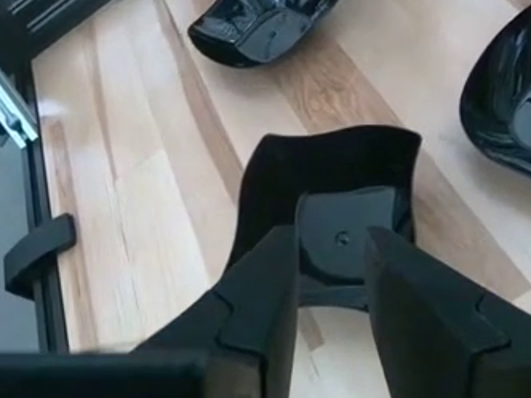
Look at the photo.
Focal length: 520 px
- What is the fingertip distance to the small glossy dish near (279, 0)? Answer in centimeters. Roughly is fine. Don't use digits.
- Twenty-five centimetres.
